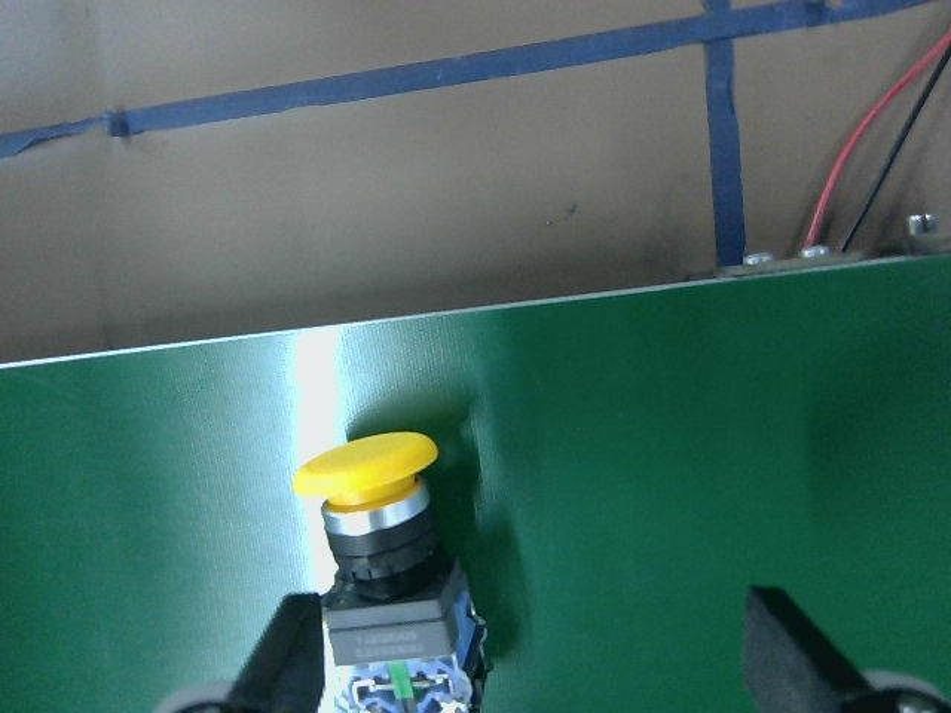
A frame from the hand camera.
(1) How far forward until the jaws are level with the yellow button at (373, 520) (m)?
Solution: 0.020 meters
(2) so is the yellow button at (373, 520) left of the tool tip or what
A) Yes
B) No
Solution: A
